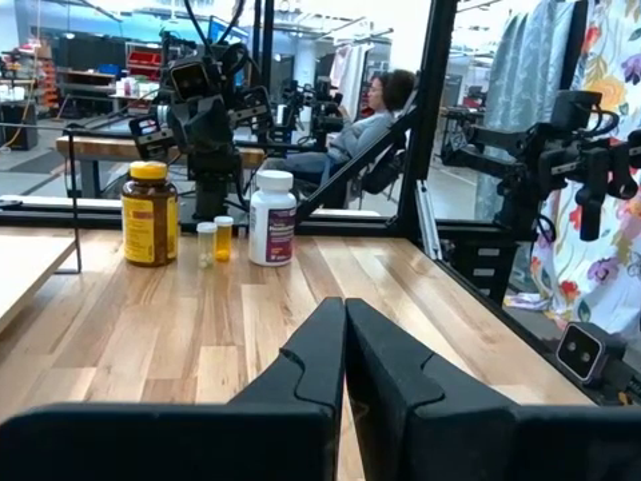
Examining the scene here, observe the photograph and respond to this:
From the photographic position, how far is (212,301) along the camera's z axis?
0.51m

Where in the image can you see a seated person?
[367, 124]

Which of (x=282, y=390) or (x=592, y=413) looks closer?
(x=592, y=413)

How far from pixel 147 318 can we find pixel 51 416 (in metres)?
0.46

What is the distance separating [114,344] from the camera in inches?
16.08

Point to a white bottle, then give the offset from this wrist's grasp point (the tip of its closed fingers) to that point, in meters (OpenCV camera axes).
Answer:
[273, 218], offset (-0.073, -0.050, 0.479)

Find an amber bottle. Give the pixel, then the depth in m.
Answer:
(148, 213), 0.557 m

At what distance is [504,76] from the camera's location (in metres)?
2.78

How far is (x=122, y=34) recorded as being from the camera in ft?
14.14

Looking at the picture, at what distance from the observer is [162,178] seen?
56.3 cm

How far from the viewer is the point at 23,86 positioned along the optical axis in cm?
428.6

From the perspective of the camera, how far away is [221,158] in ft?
2.24

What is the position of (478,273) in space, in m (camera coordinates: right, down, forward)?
(0.306, 0.064, 0.843)

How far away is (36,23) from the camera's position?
4.14 meters

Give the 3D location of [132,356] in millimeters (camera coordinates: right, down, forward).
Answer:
(-174, 107, 394)

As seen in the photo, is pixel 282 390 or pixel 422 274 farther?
pixel 422 274

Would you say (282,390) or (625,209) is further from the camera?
(625,209)

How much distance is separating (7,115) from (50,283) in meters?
4.96

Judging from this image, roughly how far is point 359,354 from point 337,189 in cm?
66.7

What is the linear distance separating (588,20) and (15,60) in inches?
191.78
